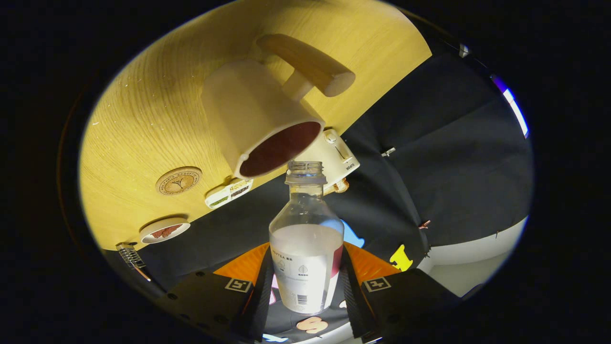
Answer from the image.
Let me know the depth of the spot at x=300, y=189.
Answer:
Depth: 4.3 in.
Depth to the spot at x=432, y=205, please.
Answer:
I'd estimate 38.3 in.
i need the depth for the spot at x=414, y=213
Answer:
About 41.9 in from the camera.
Give me the depth of the spot at x=216, y=188.
Answer:
Maybe 13.1 in.
